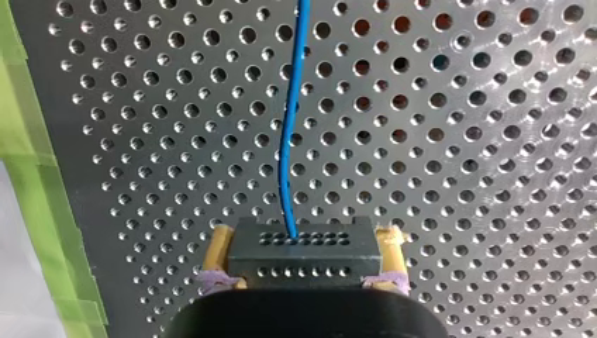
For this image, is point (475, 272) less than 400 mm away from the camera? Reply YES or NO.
YES
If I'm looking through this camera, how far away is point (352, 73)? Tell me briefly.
About 229 mm.
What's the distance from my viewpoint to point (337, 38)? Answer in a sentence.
It's about 221 mm away.
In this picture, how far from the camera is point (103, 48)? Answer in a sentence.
It's roughly 239 mm from the lens.
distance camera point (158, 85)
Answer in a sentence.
That's 245 mm.
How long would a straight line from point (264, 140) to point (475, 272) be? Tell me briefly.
Just about 163 mm.
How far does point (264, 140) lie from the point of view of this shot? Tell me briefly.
Approximately 258 mm.
